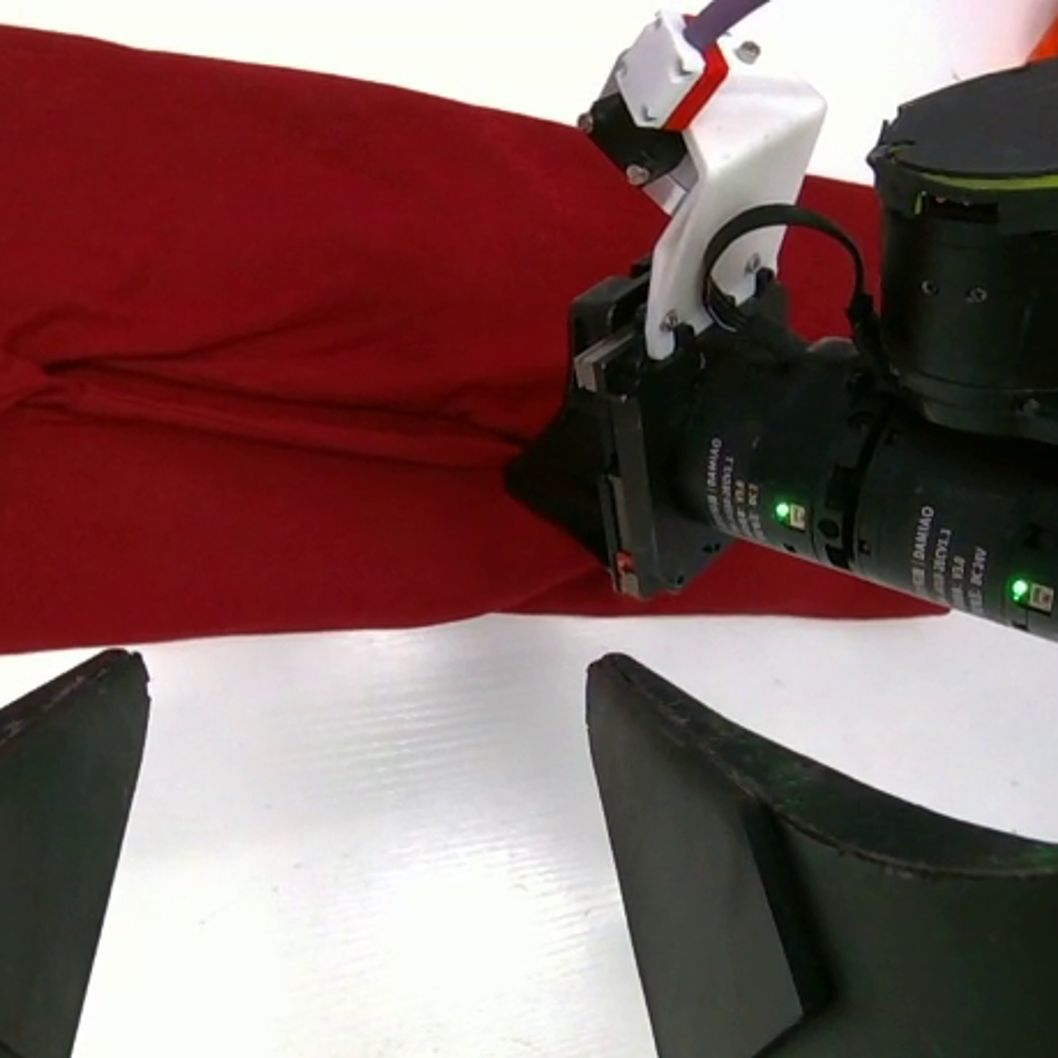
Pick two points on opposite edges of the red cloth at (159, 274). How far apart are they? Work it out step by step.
Real span: about 22.1 cm
Opposite edges: (159, 56), (159, 639)
Span in the image = 639 - 56 = 583 px
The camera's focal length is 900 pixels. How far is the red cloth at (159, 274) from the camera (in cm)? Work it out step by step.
Distance from the camera = focal length * real span / span in the image = 900 * 22.1 / 583 = 34.1 cm
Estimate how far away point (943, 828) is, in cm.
7.5
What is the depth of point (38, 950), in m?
0.104
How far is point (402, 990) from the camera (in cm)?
34.5
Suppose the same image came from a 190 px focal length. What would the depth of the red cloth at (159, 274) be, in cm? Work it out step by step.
Distance from the camera = focal length * real span / span in the image = 190 * 22.1 / 583 = 7.2 cm
